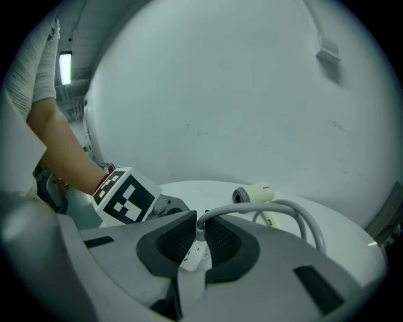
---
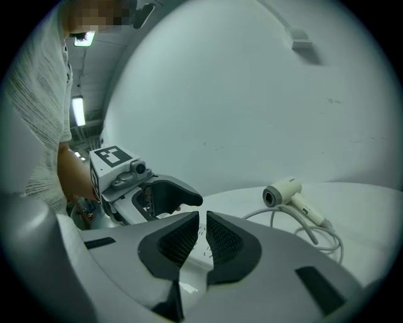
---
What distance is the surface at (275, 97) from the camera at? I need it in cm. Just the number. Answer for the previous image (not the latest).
22.3
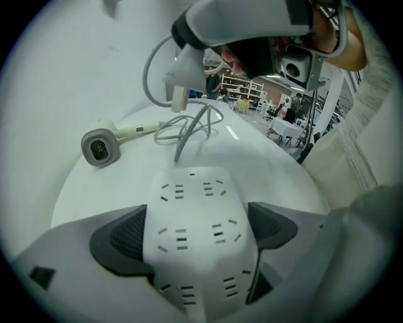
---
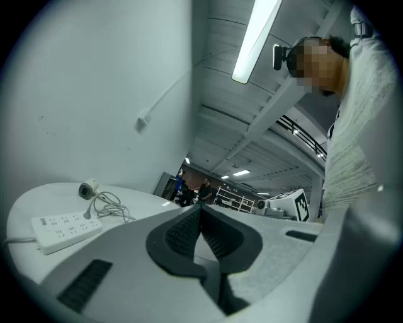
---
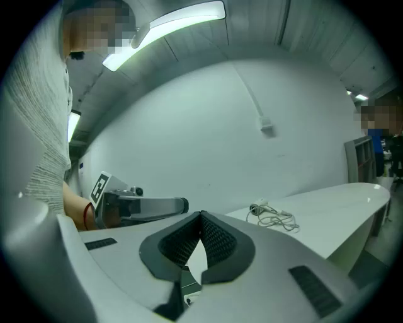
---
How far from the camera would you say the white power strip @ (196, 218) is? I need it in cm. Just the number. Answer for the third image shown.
7.3
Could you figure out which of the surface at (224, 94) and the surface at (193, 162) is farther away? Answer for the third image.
surface at (224, 94)
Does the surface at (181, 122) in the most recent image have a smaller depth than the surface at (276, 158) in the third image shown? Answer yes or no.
No
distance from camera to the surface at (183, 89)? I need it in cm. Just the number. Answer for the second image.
42.2
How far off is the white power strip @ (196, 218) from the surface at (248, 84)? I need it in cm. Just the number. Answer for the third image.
657.8
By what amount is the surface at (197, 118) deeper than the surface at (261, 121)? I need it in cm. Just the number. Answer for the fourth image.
72.9
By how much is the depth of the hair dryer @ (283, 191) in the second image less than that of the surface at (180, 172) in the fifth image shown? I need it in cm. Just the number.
55.9
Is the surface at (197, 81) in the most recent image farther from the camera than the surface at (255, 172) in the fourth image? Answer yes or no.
No
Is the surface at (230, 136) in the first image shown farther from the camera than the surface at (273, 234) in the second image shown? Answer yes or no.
Yes
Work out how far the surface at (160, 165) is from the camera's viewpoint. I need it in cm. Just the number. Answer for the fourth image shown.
132.8
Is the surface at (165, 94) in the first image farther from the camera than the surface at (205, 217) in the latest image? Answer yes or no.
Yes
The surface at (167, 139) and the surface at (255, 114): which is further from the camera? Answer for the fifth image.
surface at (167, 139)
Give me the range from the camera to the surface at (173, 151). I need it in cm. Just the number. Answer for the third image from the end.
18.3
